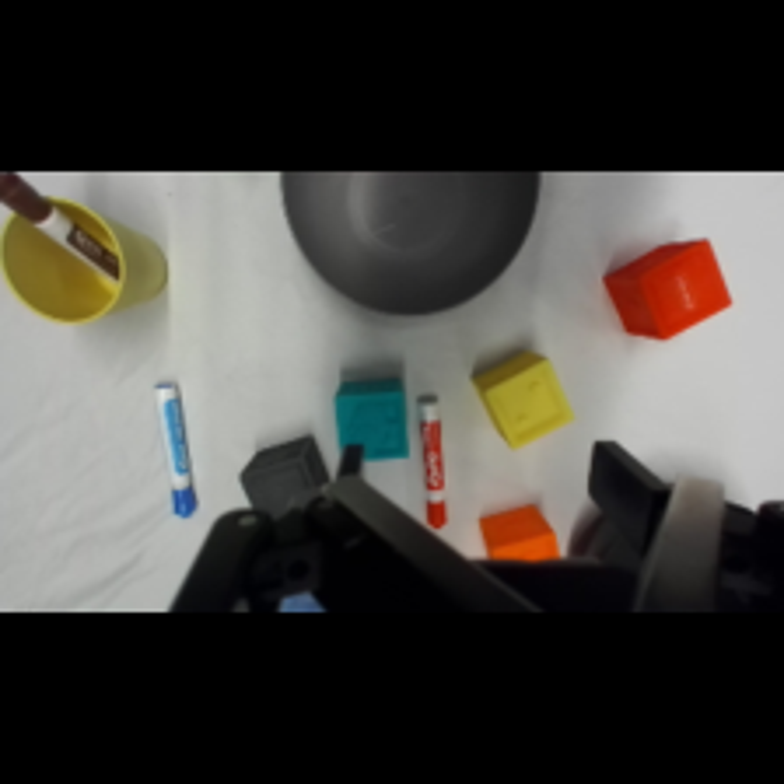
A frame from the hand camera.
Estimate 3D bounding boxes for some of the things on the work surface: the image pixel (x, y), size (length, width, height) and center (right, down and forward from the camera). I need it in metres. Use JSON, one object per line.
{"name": "red block", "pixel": [666, 292], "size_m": [0.064, 0.062, 0.054], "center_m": [0.217, -0.083, 0.345]}
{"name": "yellow block", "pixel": [523, 397], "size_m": [0.064, 0.060, 0.051], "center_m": [0.107, 0.004, 0.363]}

